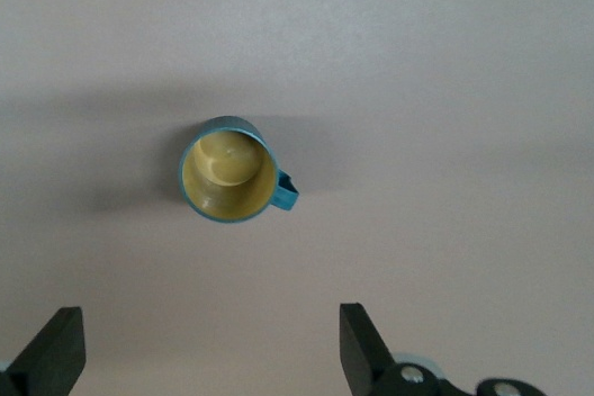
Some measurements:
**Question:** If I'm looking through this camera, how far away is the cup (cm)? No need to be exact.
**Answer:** The depth is 46 centimetres.

